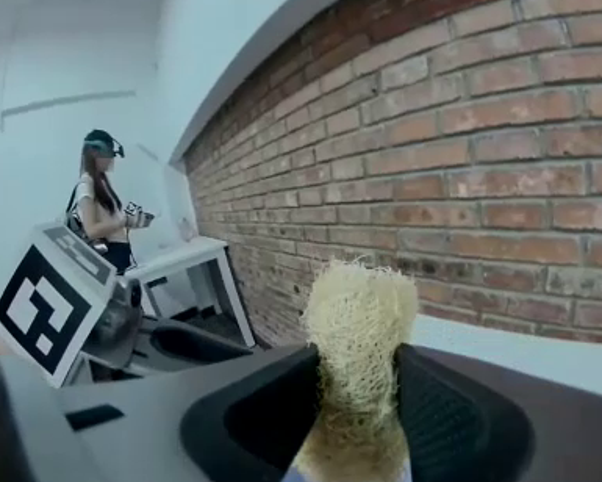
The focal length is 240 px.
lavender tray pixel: not found
